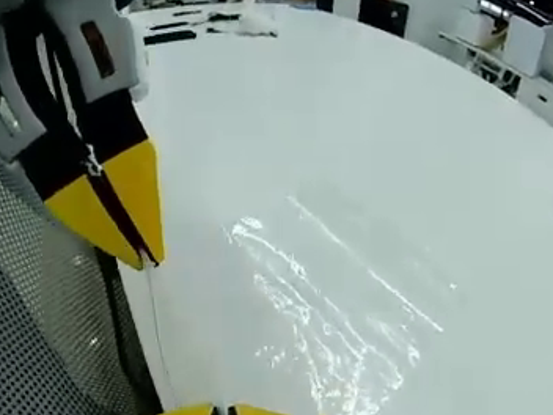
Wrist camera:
Is distance camera to pixel (341, 13) smaller than 4000mm? Yes or no?
=> yes
How long would a straight line from the bag at (319, 297) to the table at (470, 157) be?
=> About 358mm apart.
Pixel (443, 71) is how far from pixel (198, 77)?
=> I get 747mm.
how far apart pixel (206, 186) and pixel (340, 76)
=> Looks like 422mm.
What's the distance to pixel (424, 74) from the camera position?
=> Around 753mm.
